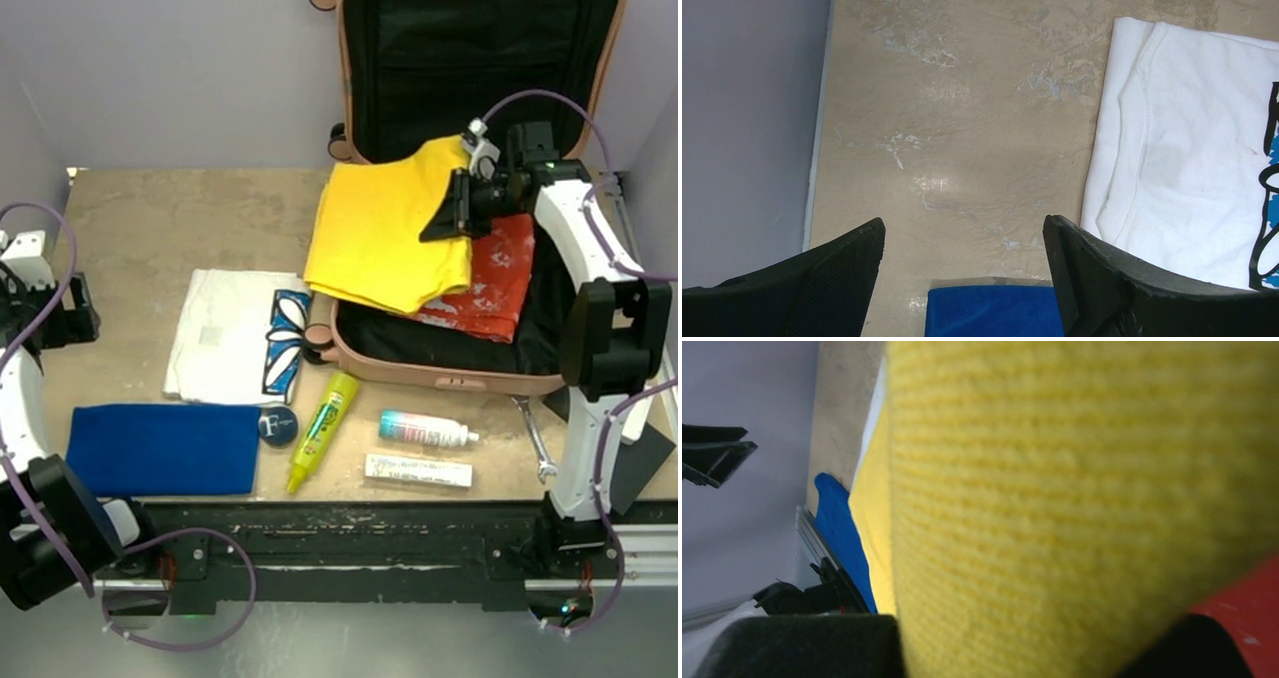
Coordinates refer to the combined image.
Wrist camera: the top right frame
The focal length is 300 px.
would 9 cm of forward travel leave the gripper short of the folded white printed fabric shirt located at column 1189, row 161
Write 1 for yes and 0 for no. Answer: 1
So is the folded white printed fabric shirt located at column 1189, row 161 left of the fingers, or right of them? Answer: right
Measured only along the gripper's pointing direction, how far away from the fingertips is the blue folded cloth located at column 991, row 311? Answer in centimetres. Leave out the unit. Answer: 0.9
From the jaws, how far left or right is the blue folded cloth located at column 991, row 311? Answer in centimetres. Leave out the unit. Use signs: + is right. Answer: 1.5
